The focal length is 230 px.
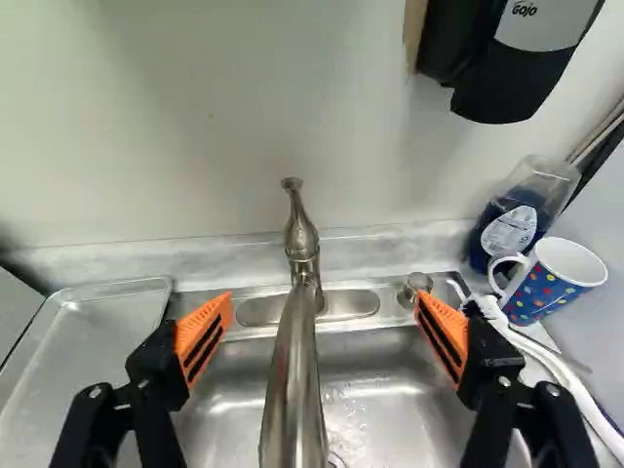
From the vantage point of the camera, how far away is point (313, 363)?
185 millimetres

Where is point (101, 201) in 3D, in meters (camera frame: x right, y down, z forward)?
(-0.334, -0.065, 0.347)

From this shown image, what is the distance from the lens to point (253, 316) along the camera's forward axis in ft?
1.364

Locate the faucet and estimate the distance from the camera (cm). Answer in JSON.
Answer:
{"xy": [297, 391], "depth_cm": 16.6}

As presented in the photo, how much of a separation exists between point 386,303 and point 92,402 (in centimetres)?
40.6

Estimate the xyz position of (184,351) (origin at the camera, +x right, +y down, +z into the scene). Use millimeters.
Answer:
(-72, 56, 121)

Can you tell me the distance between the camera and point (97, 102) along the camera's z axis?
0.257 m

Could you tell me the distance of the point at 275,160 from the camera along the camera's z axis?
33.2cm

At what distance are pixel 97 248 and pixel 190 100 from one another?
13.13 inches

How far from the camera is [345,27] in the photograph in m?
0.235

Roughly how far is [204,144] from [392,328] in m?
0.407

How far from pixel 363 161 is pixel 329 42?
0.148 meters

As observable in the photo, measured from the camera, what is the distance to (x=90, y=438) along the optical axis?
3.20 inches

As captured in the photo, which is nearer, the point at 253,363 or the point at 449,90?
the point at 449,90

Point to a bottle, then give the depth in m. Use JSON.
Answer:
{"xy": [507, 229], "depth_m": 0.365}

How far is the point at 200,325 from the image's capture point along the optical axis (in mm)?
138

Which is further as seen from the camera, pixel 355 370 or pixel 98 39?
pixel 355 370

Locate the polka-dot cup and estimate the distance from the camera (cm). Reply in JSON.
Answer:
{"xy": [548, 285], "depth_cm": 31.8}

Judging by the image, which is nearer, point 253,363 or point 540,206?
point 540,206

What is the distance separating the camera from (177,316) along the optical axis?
42.0 centimetres
